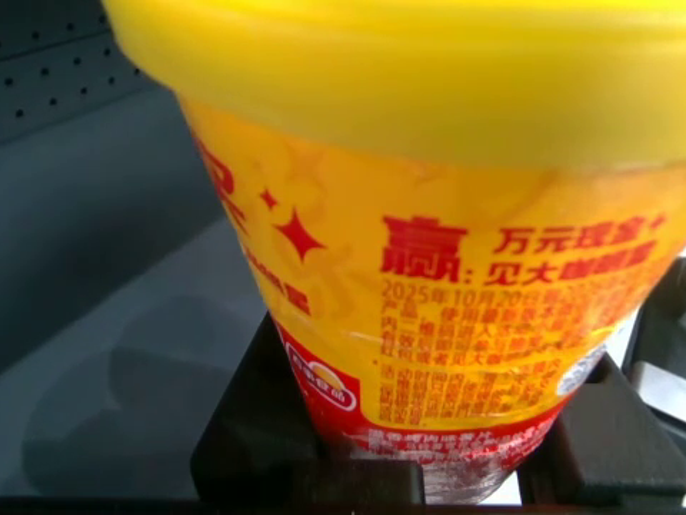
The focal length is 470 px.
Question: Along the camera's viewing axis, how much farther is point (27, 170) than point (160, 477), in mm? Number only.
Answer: 104

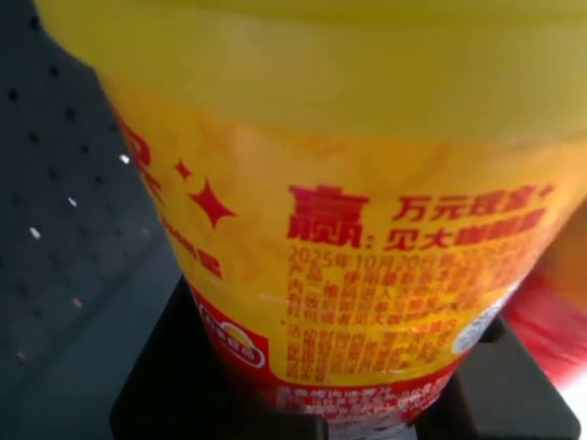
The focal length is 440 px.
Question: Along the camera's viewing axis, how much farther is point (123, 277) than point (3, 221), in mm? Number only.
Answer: 106

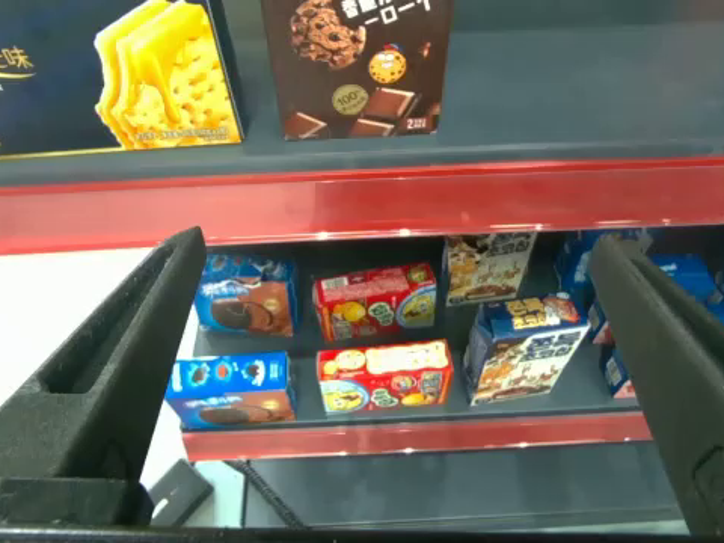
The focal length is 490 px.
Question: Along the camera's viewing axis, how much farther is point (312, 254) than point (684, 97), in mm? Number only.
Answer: 326

